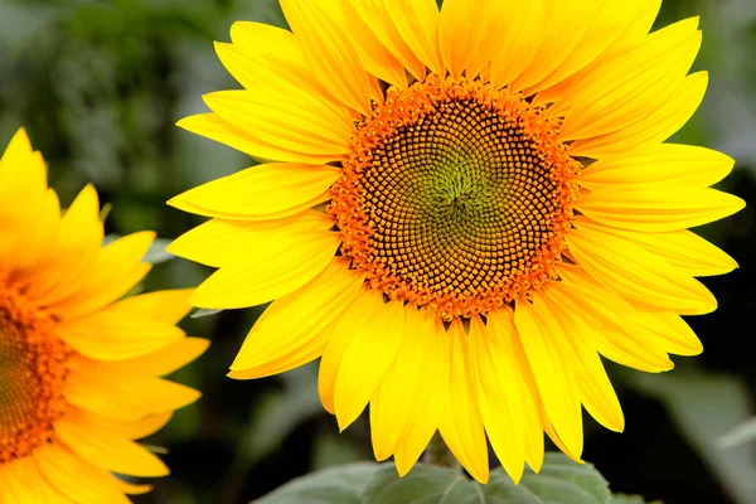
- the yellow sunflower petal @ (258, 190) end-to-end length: 7 cm
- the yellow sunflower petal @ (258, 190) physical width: 2 cm
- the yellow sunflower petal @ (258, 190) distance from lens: 65 cm
